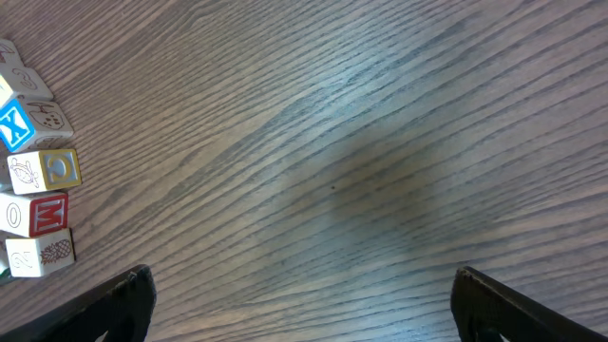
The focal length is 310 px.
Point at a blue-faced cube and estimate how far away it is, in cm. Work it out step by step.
Pixel: (34, 124)
Edge pixels: (32, 100), (38, 148)
Size in the image = sqrt((38 - 32)^2 + (148 - 100)^2) = 48 px
Actual size ≈ 3.6 cm
Depth = focal length * actual size / size in the image = 310 * 3.6 / 48 = 23.2 cm
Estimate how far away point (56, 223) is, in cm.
24.9
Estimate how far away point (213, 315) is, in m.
0.24
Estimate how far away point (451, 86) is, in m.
0.18
